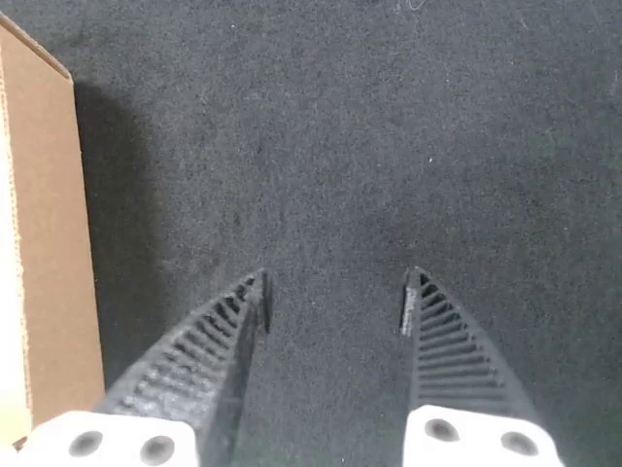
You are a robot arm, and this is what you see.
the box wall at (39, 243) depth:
15 cm
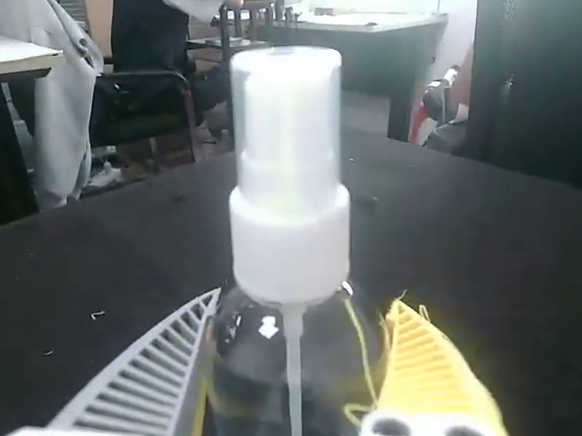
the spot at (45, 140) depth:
131 cm
